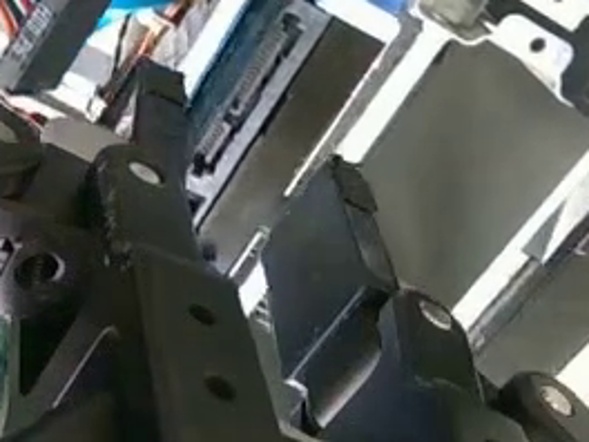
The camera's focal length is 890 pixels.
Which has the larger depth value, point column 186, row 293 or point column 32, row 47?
Point column 32, row 47 lies farther out.
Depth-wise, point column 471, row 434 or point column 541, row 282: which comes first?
Point column 471, row 434 is closer to the camera.
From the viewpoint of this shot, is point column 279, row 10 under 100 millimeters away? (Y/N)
N
